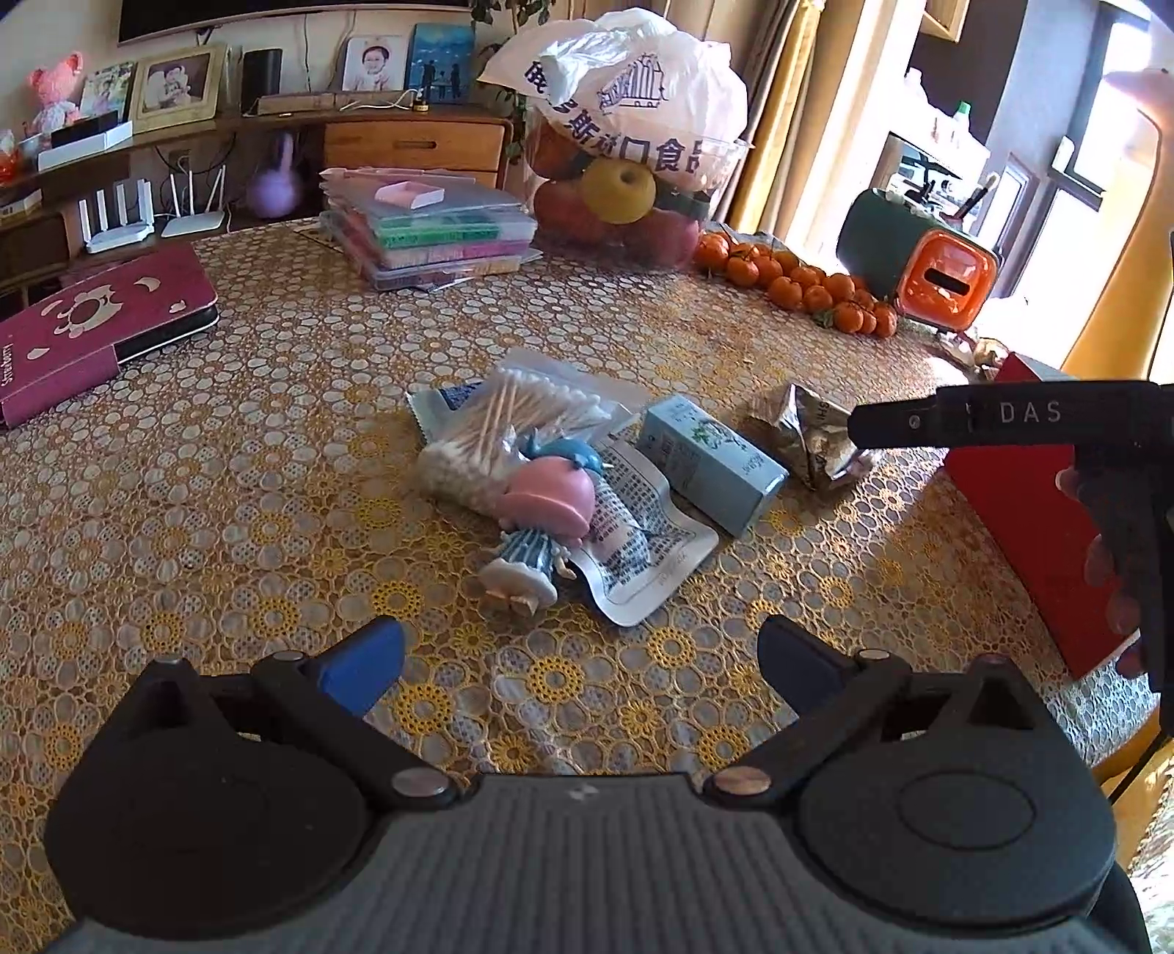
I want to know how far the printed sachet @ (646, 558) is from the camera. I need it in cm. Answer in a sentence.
Along the camera's viewing axis, the printed sachet @ (646, 558) is 22.6 centimetres out.
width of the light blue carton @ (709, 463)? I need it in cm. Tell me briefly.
Edge to edge, the light blue carton @ (709, 463) spans 4.0 centimetres.
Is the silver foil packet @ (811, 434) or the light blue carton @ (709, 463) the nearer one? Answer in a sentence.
Between the silver foil packet @ (811, 434) and the light blue carton @ (709, 463), the one closer to the camera is the light blue carton.
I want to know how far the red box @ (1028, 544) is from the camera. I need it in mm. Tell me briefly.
The depth of the red box @ (1028, 544) is 279 millimetres.
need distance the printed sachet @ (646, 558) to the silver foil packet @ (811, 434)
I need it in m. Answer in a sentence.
distance from the printed sachet @ (646, 558) to the silver foil packet @ (811, 434) is roughly 0.140 metres
